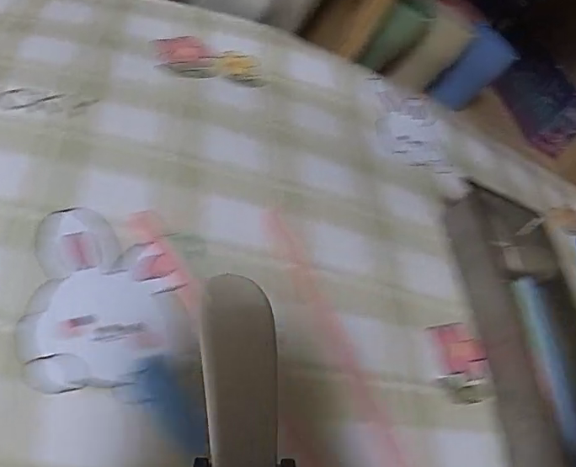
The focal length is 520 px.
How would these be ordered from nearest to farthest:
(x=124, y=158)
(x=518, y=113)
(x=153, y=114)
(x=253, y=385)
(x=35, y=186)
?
(x=253, y=385) < (x=35, y=186) < (x=124, y=158) < (x=153, y=114) < (x=518, y=113)

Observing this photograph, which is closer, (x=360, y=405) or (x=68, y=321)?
(x=68, y=321)

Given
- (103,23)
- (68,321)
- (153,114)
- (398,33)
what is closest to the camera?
(68,321)

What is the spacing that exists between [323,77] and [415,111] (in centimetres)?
9.8

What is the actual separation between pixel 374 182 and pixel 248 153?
9.8 cm

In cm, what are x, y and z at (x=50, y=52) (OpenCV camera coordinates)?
(-15.3, -12.9, 30.8)

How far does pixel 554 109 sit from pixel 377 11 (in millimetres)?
365

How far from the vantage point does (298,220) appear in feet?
0.998

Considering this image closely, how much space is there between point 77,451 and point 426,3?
0.503 meters

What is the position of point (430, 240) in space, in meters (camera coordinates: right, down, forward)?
(0.101, 0.002, 0.359)

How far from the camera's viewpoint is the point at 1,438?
158mm

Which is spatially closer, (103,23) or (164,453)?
(164,453)

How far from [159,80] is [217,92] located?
4.2cm

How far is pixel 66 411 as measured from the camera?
0.581ft

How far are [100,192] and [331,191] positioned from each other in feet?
0.489

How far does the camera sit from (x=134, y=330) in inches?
8.38

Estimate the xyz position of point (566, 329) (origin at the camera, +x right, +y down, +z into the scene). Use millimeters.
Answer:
(206, 60, 338)

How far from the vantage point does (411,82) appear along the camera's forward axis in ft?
1.836

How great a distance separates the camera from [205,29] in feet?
1.310

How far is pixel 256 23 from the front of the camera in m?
0.430

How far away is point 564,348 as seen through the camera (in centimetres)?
33.5

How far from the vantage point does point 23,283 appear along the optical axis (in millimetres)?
202

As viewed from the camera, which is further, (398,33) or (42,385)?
(398,33)
